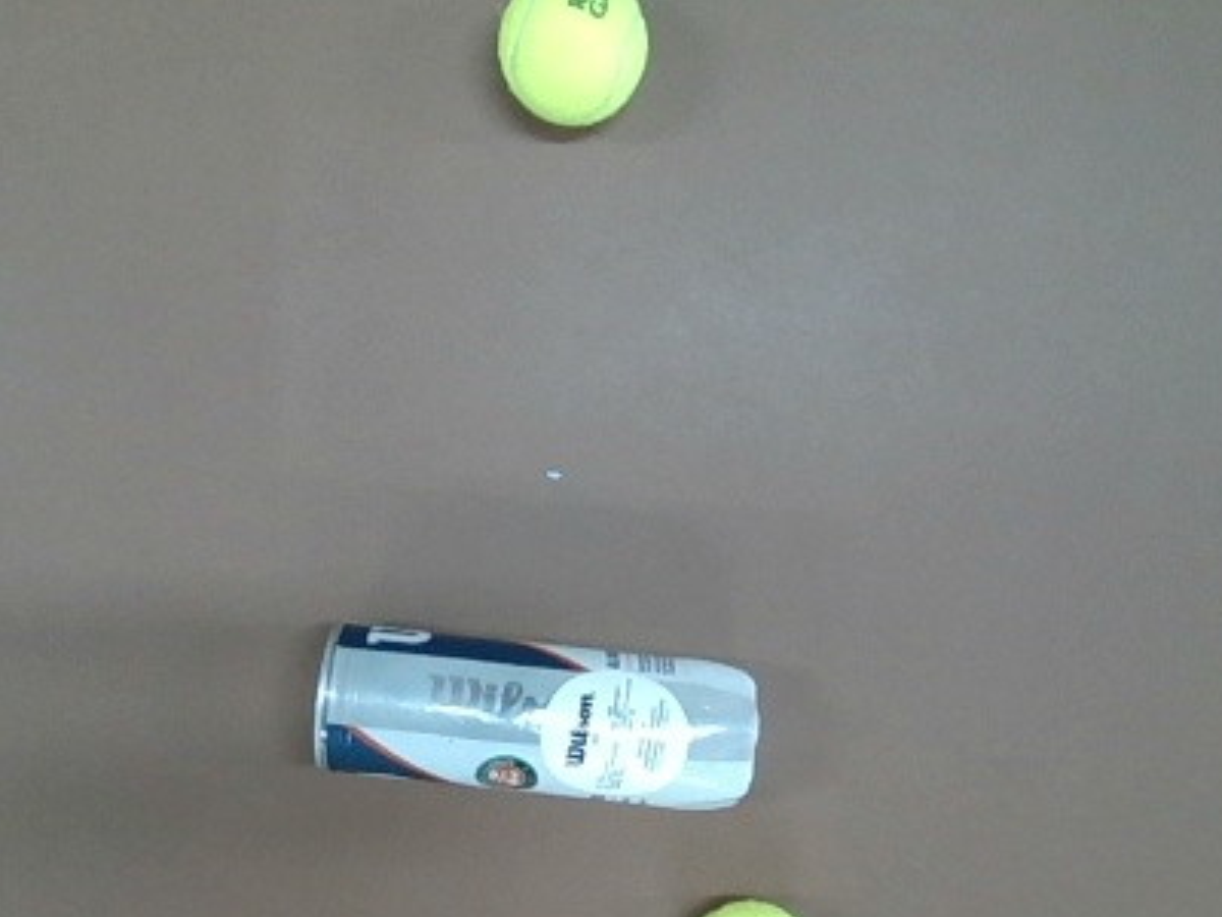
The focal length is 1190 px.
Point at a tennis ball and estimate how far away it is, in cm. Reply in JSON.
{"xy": [572, 22], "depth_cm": 51.8}
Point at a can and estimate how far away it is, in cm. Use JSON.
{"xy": [417, 707], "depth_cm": 55.6}
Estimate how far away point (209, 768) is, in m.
0.636
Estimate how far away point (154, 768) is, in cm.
63.7
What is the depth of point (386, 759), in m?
0.563
